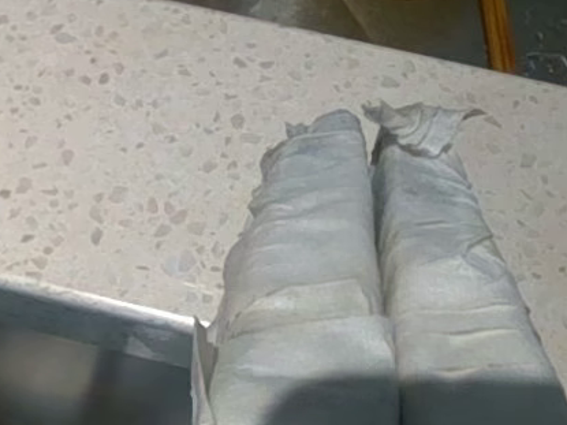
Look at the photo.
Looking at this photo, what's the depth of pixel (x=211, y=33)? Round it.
25 centimetres
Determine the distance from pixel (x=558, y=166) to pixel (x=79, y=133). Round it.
13 centimetres
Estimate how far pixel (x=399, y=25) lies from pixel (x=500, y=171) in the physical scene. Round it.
31 centimetres
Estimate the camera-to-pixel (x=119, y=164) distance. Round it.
23 centimetres
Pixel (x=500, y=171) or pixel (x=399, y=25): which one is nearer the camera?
pixel (x=500, y=171)
